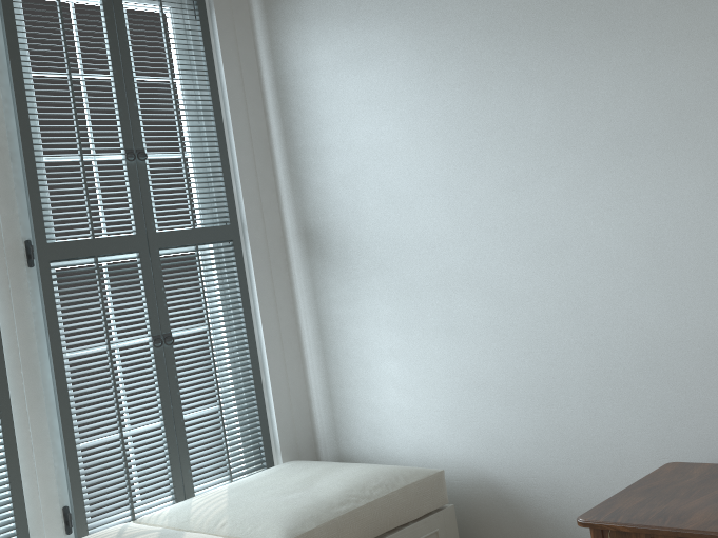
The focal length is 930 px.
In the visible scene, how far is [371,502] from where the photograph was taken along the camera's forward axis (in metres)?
2.97

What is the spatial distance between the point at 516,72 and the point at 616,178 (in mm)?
489

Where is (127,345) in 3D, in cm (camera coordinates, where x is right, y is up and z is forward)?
(-80, -27, 324)

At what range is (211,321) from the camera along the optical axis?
3533mm

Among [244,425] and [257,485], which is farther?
[244,425]

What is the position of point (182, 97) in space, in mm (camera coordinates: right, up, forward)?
(-686, 669, 3605)

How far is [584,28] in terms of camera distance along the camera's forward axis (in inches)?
112

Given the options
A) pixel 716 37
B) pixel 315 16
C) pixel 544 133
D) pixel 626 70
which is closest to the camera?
pixel 716 37

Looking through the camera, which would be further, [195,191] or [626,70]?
[195,191]

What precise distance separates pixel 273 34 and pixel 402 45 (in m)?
0.68

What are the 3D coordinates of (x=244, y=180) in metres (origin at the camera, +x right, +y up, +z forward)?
(-0.46, 0.36, 3.73)

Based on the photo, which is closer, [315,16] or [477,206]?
[477,206]

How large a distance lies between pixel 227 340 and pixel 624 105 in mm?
1698

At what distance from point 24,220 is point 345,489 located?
1.37 meters

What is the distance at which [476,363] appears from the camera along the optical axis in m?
3.25

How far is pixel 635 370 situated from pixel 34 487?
6.30ft

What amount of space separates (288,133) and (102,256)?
0.96m

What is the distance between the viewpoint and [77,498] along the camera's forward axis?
10.00 ft

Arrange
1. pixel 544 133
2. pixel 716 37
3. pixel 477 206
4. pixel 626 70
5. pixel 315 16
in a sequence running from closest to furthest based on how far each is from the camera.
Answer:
pixel 716 37 → pixel 626 70 → pixel 544 133 → pixel 477 206 → pixel 315 16

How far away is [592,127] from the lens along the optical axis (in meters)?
2.86

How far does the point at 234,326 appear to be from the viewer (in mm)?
3664

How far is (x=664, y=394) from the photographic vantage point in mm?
2801

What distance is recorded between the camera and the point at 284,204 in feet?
12.5
